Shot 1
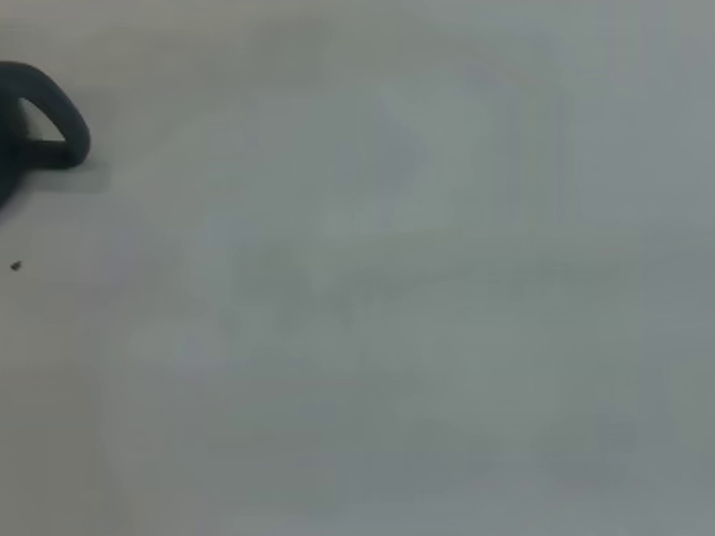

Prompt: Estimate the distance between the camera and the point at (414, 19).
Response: It's roughly 56.6 centimetres from the lens.

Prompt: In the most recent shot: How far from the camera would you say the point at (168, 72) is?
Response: It's roughly 56.3 centimetres from the lens.

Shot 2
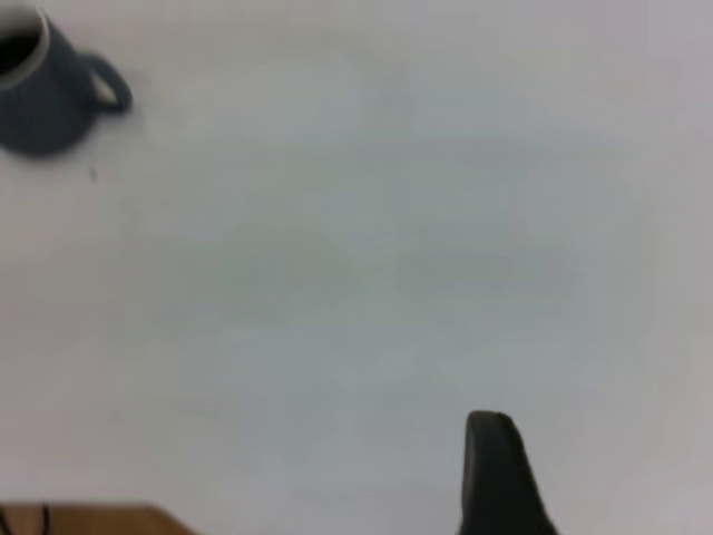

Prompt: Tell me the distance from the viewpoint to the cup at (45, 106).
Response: Estimated at 47.2 centimetres.

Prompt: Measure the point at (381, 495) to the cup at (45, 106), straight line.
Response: ~34.5 centimetres

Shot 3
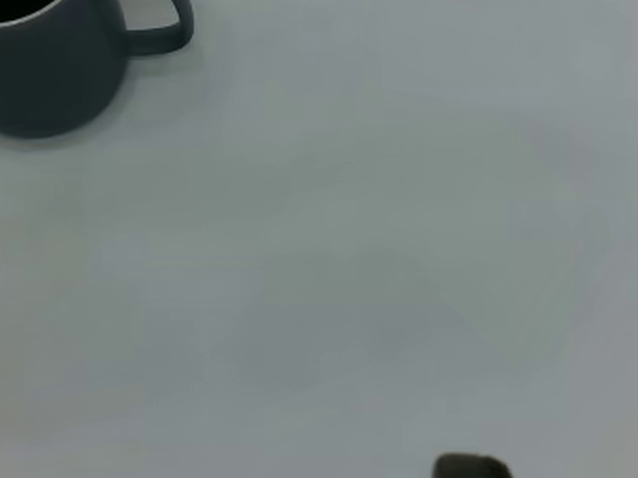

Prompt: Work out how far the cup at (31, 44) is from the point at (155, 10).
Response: About 10.4 centimetres, straight-line.

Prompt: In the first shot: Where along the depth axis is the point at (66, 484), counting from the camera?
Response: Looks like 46.6 centimetres.

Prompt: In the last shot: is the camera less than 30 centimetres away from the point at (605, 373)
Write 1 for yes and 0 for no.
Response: 0

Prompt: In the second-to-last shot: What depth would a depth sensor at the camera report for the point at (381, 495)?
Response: Somewhere near 41.9 centimetres.

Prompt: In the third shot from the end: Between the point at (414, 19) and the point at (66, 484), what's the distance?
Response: Roughly 25.4 centimetres.

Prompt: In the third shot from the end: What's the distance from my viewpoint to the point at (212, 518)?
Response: The depth is 45.1 centimetres.

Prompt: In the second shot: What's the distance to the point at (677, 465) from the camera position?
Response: About 41.4 centimetres.

